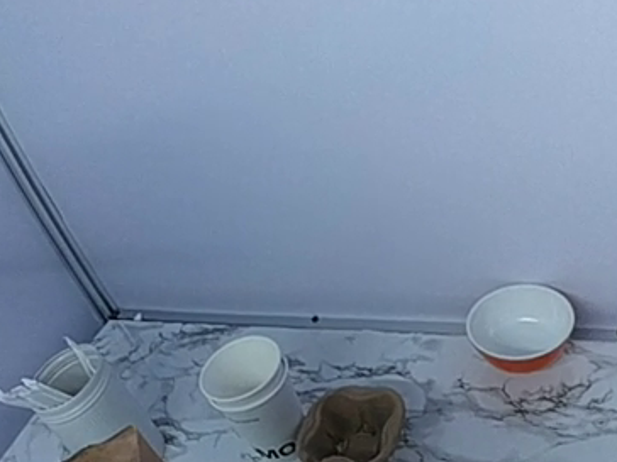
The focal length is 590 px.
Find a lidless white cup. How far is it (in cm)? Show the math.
Pixel: (266, 417)
Endpoints: (220, 347), (295, 432)
Span in the image = √((295 − 220)² + (432 − 347)²) = 113 px
True span ≈ 11.8 cm
Distance from the camera = focal length × true span ÷ span in the image = 590 × 11.8 ÷ 113 = 61.6 cm
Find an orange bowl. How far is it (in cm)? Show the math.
Pixel: (519, 327)
Endpoints: (466, 329), (572, 329)
Span in the image = 572 − 466 = 106 px
True span ≈ 11.5 cm
Distance from the camera = focal length × true span ÷ span in the image = 590 × 11.5 ÷ 106 = 64.0 cm
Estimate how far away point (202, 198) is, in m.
0.760
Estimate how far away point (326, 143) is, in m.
0.626
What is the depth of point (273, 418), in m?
0.576
